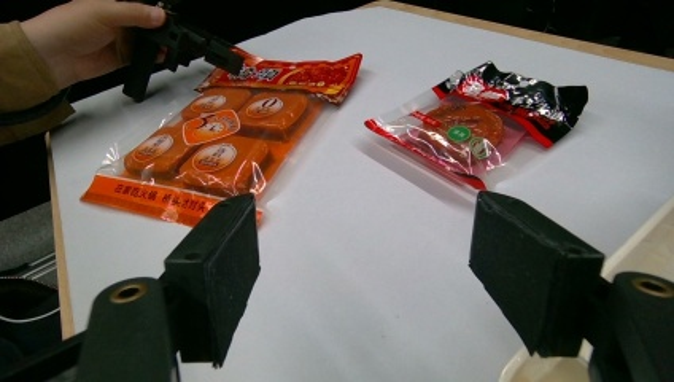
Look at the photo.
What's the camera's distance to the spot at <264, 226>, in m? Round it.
The depth is 0.25 m.

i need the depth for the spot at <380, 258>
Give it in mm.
I'd say 213 mm.

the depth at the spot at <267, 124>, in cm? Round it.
Looks like 31 cm.

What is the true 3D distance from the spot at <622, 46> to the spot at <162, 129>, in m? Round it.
About 2.21 m apart.

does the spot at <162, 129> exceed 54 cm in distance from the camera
No

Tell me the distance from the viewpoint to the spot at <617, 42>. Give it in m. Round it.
Roughly 1.72 m from the viewpoint.

